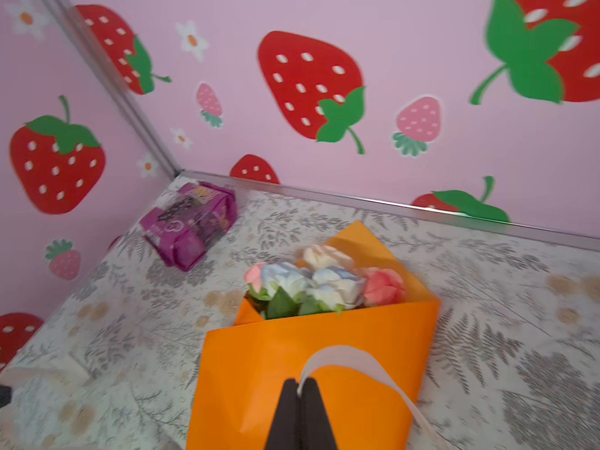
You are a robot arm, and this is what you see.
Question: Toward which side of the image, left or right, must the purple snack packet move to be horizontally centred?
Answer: Right

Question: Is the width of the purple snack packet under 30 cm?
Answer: Yes

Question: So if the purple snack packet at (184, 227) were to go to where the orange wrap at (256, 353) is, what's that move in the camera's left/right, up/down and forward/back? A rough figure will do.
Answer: Right 16 cm, down 15 cm and back 17 cm

